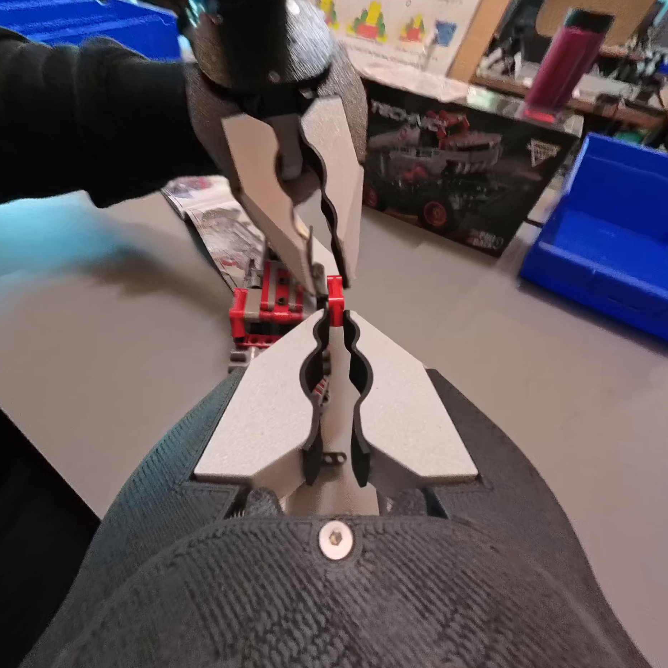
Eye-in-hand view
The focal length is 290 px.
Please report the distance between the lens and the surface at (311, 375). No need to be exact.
4 in
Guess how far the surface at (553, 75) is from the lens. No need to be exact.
16 in
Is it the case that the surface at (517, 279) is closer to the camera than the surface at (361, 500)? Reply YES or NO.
NO
